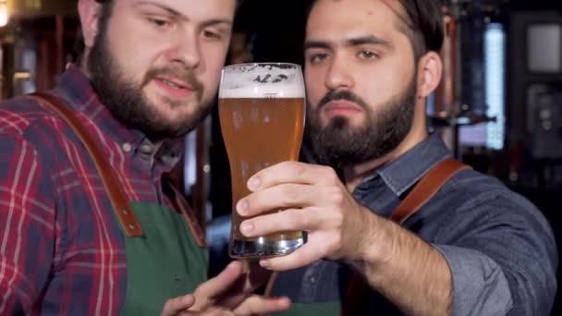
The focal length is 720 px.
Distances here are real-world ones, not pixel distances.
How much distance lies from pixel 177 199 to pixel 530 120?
22.8ft

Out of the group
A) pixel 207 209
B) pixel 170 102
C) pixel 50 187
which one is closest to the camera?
pixel 50 187

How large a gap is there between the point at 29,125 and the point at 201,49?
19.7 inches

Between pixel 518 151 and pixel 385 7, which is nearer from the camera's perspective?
pixel 385 7

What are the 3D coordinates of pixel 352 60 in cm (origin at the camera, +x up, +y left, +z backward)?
(27, -20, -199)

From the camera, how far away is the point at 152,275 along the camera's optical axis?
5.27 feet

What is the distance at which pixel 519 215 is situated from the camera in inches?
60.9

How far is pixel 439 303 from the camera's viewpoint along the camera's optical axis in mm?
1250

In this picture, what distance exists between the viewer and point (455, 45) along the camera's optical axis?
3793mm

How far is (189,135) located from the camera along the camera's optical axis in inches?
184

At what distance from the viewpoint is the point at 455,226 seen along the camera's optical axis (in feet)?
5.30

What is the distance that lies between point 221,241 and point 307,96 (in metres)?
2.82

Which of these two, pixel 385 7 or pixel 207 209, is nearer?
pixel 385 7

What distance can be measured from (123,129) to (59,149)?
10.2 inches

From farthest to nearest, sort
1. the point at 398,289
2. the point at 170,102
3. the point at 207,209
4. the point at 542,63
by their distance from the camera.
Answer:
the point at 542,63 → the point at 207,209 → the point at 170,102 → the point at 398,289

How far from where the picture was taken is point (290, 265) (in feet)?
3.40

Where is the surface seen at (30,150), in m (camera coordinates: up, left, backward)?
(0.02, 0.52, -1.49)

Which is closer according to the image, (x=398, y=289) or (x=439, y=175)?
(x=398, y=289)

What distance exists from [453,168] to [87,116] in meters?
0.92

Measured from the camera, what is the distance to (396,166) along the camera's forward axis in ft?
6.27

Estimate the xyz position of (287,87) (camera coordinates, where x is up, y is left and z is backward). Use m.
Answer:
(0.12, -0.01, -1.23)

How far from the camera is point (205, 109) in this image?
73.7 inches

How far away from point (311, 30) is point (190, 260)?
751 mm
